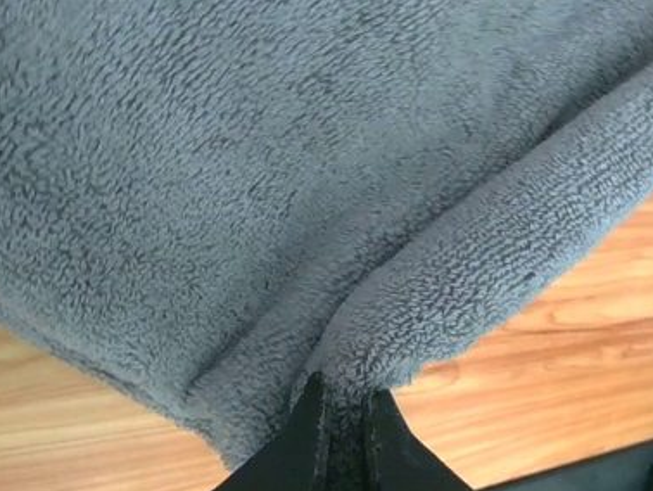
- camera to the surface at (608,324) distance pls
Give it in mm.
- 266 millimeters
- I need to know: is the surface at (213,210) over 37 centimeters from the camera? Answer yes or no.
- no
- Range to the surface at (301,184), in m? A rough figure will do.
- 0.16 meters
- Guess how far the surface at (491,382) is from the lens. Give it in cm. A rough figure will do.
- 24 centimeters
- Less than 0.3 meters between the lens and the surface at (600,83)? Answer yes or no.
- yes
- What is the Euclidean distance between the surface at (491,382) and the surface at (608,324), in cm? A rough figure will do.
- 6 centimeters
